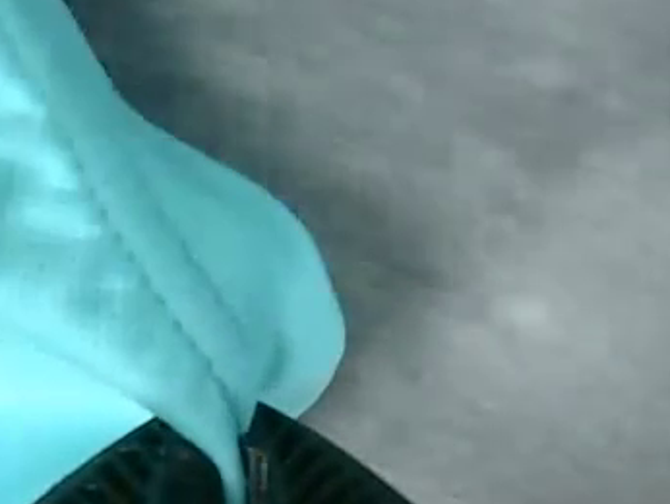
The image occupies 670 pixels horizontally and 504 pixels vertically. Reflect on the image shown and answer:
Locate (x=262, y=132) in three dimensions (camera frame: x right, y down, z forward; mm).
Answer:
(-14, -22, 167)

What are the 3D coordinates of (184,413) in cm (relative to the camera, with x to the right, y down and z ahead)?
(-2.2, 2.4, 12.7)

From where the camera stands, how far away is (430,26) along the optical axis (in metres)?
0.15

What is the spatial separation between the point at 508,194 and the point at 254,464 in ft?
0.25

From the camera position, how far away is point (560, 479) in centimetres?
21.2

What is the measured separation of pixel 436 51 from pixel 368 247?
0.138 feet

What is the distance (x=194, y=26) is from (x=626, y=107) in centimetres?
7.7

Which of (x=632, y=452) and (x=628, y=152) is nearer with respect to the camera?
(x=628, y=152)

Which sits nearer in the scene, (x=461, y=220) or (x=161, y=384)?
(x=161, y=384)

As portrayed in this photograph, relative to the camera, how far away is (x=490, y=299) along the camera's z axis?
7.24 inches

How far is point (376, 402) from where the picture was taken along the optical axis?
0.663 feet

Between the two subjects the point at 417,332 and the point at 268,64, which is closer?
the point at 268,64

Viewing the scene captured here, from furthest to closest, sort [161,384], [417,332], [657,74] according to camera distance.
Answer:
[417,332] → [657,74] → [161,384]

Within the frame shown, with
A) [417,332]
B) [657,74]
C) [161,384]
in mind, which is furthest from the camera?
[417,332]

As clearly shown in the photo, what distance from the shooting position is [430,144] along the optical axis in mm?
165

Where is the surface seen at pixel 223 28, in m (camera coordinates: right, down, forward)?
(-0.019, -0.039, 0.155)

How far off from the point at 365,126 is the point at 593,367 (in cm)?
7.5

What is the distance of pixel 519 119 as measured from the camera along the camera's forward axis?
161mm

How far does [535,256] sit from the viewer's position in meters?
0.18

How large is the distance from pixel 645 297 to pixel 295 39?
8.7 centimetres

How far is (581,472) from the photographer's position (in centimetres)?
21.0

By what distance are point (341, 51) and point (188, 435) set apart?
72mm

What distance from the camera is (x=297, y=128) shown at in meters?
0.17
